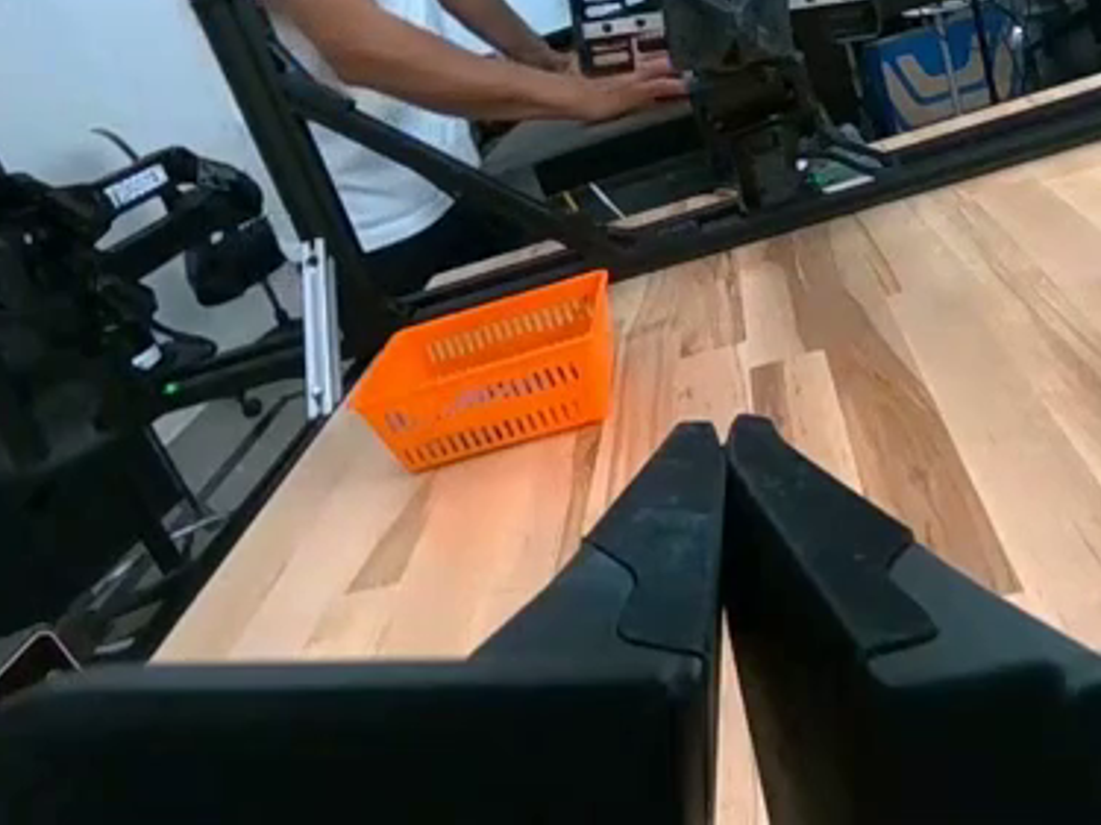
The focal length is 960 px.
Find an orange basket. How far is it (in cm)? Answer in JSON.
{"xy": [485, 380], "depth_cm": 54.2}
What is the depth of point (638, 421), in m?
0.539
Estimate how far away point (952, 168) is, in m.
0.734
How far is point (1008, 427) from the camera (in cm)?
42.0
